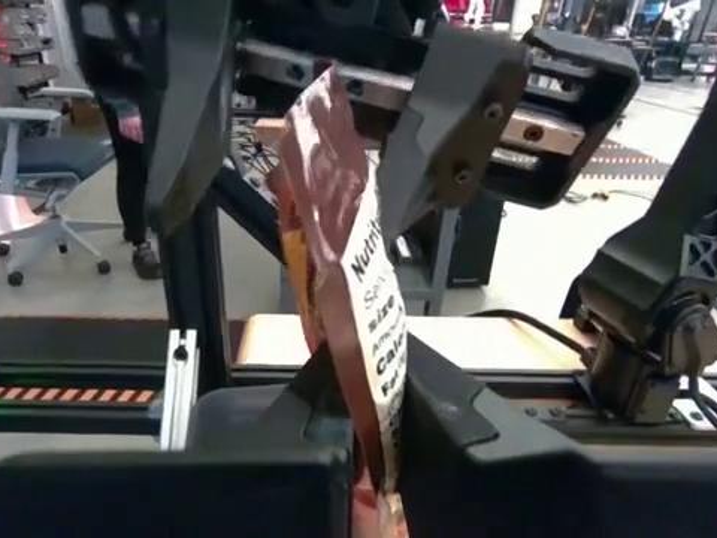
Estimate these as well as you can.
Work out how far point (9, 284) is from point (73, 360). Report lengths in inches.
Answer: roughly 89.7 in
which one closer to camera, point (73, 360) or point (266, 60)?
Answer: I'd say point (266, 60).
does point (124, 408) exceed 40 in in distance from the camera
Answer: No.
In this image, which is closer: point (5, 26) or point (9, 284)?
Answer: Point (9, 284) sits closer.
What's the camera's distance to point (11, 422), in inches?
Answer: Depth: 15.2 in.
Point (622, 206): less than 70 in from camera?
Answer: No.
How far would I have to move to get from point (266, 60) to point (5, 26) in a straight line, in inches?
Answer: Looks like 174.7 in.
